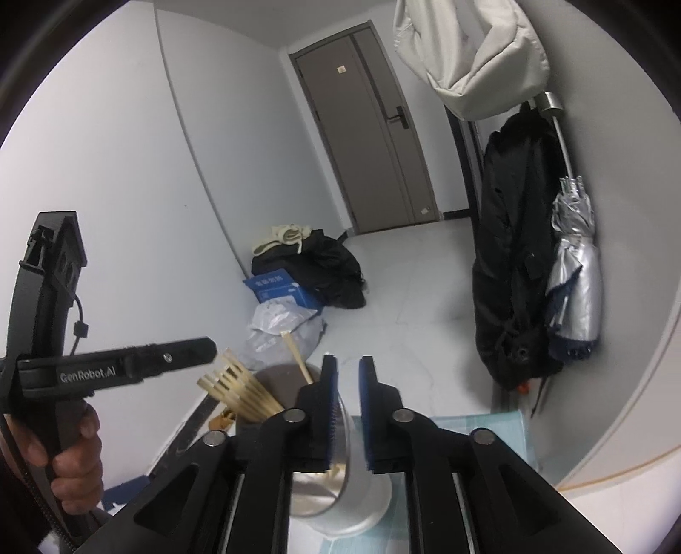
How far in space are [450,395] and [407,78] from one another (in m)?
2.26

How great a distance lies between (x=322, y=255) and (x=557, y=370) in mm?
1123

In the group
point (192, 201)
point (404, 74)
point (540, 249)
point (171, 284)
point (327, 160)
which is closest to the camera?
point (540, 249)

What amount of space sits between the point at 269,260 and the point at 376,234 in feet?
4.48

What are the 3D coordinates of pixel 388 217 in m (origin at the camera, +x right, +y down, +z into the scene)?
(0.392, -0.737, 2.409)

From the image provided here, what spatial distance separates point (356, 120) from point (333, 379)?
2430 mm

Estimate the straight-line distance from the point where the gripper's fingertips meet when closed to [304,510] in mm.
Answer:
140

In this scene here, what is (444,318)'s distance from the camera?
3.601ft

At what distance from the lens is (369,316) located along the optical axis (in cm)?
130.5

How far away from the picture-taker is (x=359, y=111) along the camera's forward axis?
74.48 inches

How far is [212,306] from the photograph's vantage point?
1.14 metres

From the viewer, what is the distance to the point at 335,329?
130.8 centimetres

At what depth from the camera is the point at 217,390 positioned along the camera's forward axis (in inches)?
7.83

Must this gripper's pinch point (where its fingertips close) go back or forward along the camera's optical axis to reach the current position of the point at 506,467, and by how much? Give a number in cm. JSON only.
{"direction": "back", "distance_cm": 8.1}

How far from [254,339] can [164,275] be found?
1.762 ft

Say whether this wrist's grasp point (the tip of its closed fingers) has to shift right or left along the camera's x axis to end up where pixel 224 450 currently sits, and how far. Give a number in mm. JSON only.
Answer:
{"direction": "left", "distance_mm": 35}

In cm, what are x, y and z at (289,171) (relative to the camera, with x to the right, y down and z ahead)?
(-43.4, -92.7, 179.7)

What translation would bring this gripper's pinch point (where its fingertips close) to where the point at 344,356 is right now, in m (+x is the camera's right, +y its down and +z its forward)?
(-0.012, 0.227, 0.981)

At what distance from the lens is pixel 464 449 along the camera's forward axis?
0.06m

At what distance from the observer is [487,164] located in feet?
0.90

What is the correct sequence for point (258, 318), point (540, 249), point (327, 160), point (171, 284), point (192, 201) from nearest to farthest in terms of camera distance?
point (540, 249) < point (171, 284) < point (192, 201) < point (258, 318) < point (327, 160)

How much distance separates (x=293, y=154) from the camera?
185.9cm

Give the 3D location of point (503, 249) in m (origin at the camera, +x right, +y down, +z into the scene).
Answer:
(0.194, -0.057, 0.282)

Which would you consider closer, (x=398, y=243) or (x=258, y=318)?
(x=258, y=318)

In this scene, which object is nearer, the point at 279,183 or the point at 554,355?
the point at 554,355

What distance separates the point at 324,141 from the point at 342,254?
1.47 metres

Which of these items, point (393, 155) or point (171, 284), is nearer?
point (171, 284)
